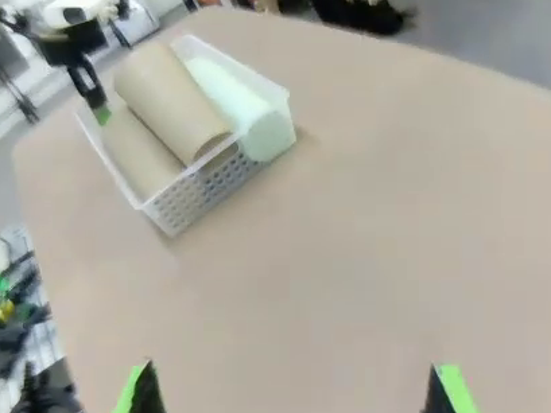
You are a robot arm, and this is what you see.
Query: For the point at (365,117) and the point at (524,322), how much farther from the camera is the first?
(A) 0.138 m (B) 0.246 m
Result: B
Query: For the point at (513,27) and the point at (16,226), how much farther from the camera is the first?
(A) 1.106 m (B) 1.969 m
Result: A
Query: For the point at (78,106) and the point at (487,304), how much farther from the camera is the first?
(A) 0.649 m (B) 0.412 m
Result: A
